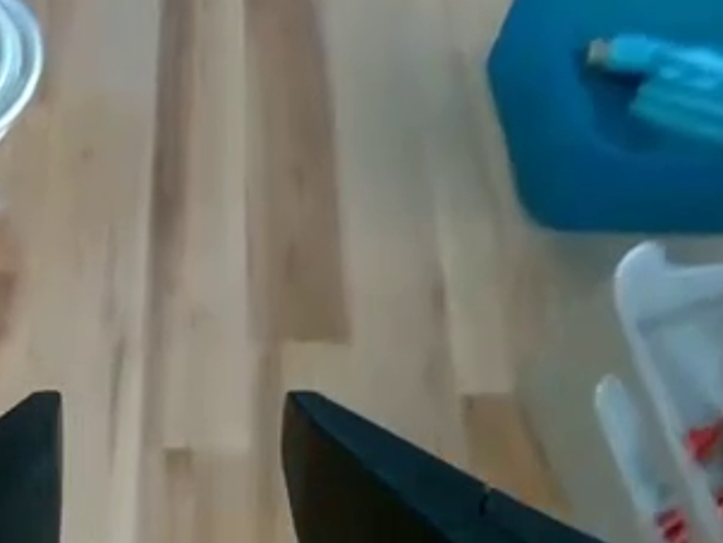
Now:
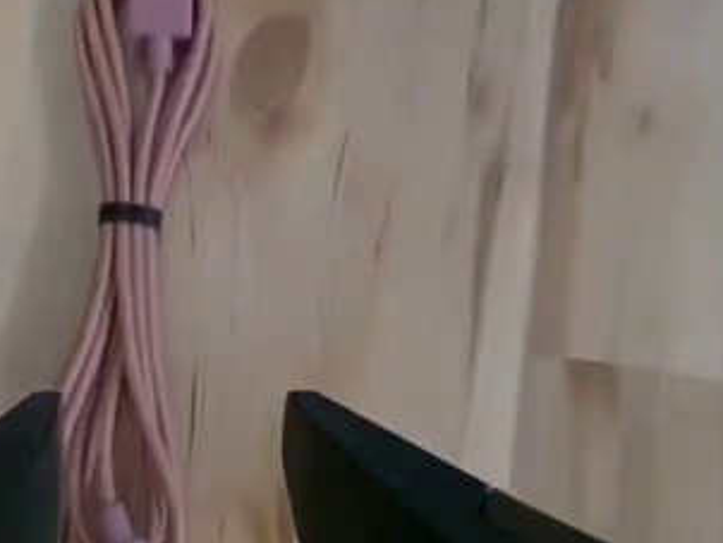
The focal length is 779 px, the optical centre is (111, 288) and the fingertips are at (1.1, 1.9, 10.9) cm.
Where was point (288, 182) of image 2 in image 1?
[3, 363]
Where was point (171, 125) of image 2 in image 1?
out of view
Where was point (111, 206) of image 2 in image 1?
out of view
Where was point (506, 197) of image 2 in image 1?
[126, 362]
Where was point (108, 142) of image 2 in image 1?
out of view
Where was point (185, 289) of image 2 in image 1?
out of view
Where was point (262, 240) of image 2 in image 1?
out of view
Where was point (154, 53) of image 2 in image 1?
out of view
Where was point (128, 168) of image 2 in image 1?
out of view
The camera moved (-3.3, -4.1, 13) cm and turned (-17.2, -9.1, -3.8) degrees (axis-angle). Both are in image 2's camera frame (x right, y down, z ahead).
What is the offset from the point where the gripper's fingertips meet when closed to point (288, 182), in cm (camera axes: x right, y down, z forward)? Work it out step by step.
Same point in image 1: (3, 363)
Lens distortion: small
Corrected for the turn = (3, 363) rotated by (17.2, 9.1, 3.8) degrees = (131, 123)
Disparity in x = 131 - 288 = -157 px
Pixels from centre = 131 - 111 = 20 px
Depth = (focal length · move right - pixels from centre · move ahead) / disparity = (779 · (-3.3) - 20 · 13) / (-157) = (-2570.7 - 260) / (-157) = -2830.7 / (-157) = 18.0 cm
Right of the camera = (x - centre x) · depth / focal length = (288 - 111) · 18.0 / 779 = 4.1 cm
Down from the camera = (y - centre y) · depth / focal length = (182 - 288) · 18.0 / 779 = -2.4 cm
From the fingertips = (right, down, depth) - fingertips = (4.1, -2.4, 18.0) - (1.1, 1.9, 10.9) = (3.0, -4.3, 7.1) cm
Between the fingers? no
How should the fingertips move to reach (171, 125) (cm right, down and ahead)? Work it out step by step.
Same point in image 1: out of view, so can't triangulate
Depth ≈ 18.0 cm
Right of the camera = (x - centre x) · depth / focal length = (171 - 111) · 18.0 / 779 = 1.4 cm
Down from the camera = (y - centre y) · depth / focal length = (125 - 288) · 18.0 / 779 = -3.8 cm
From the fingertips = (right, down, depth) - fingertips = (1.4, -3.8, 18.0) - (1.1, 1.9, 10.9) = (0.3, -5.7, 7.1) cm
Between the fingers? no
